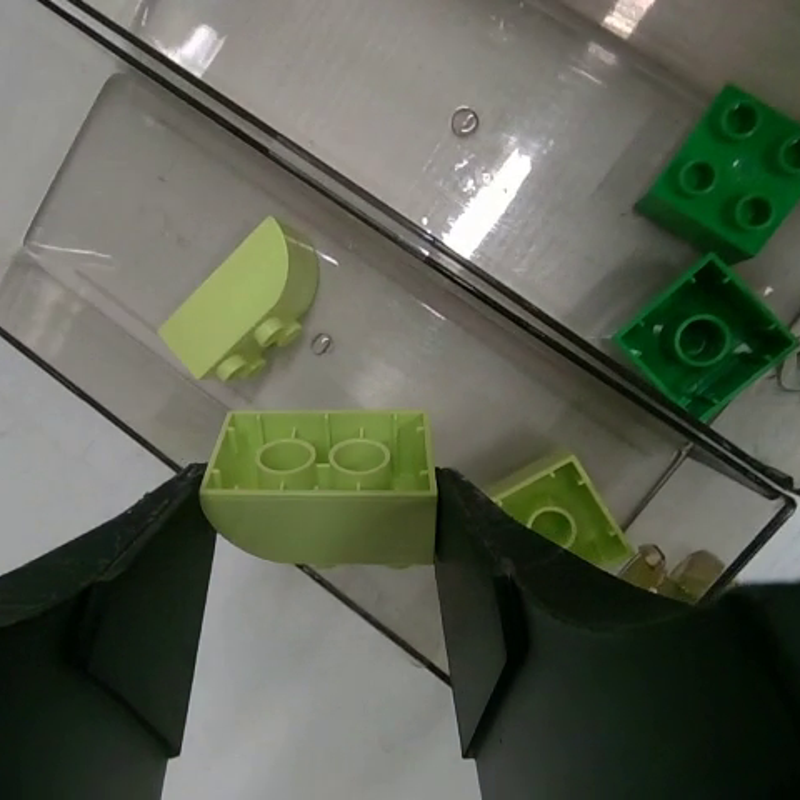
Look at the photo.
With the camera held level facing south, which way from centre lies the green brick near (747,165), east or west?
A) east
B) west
B

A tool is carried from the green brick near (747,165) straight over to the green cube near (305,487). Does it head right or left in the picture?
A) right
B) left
B

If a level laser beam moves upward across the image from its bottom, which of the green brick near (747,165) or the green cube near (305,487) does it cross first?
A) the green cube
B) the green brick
A

